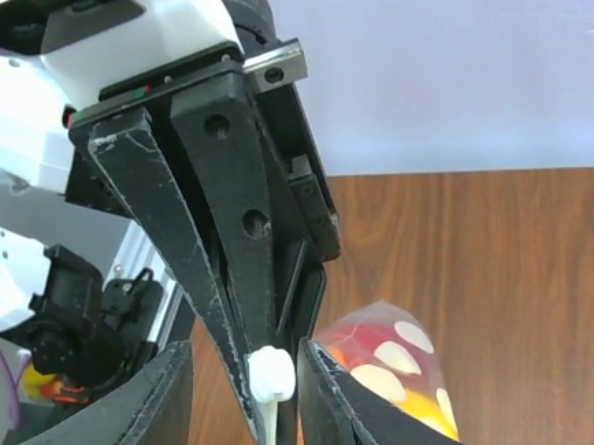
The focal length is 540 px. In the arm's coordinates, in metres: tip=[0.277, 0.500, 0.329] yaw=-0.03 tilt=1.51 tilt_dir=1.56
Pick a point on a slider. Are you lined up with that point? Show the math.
Slider: pixel (270, 374)
Where the gripper would land if it went straight down: (267, 388)
Error right in the picture ≈ 0.002 m
Error up in the picture ≈ 0.004 m
Picture right, in the arm's axes = (cos(yaw), sin(yaw)) = (cos(-0.03), sin(-0.03)) = (1.000, -0.030)
Picture up, in the arm's axes = (-sin(yaw), cos(yaw)) = (0.030, 1.000)
Move = error right × picture right + error up × picture up = 0.002 × (1.000, -0.030) + 0.004 × (0.030, 1.000) = (0.002, 0.004) m
Target = tip + move = (0.277, 0.500) + (0.002, 0.004) = (0.279, 0.504) m
Length of the move = √(0.002² + 0.004²) = 0.004 m
Lined up (within 0.02 m)? 0.004 < 0.02, so yes
